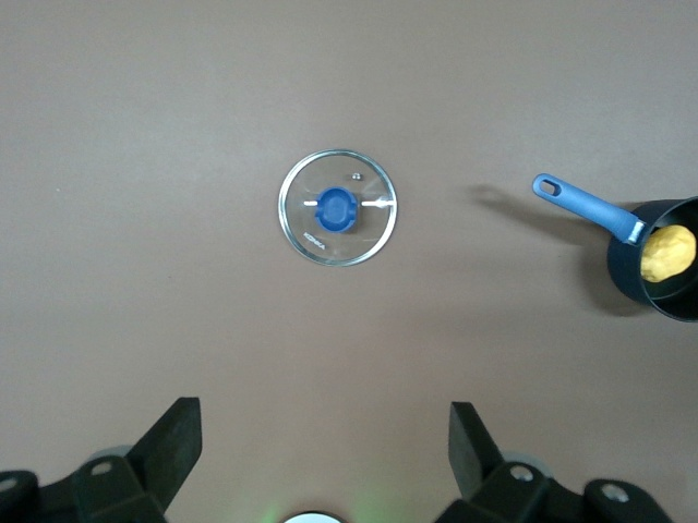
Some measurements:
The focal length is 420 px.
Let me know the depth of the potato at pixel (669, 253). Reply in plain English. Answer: It's 0.58 m away.
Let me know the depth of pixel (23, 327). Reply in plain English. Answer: It's 0.66 m away.
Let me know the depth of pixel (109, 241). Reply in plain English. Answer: It's 0.64 m away.
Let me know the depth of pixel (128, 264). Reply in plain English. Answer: It's 0.64 m away.
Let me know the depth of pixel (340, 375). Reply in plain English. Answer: It's 0.67 m away.
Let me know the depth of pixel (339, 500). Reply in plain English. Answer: It's 0.70 m away.
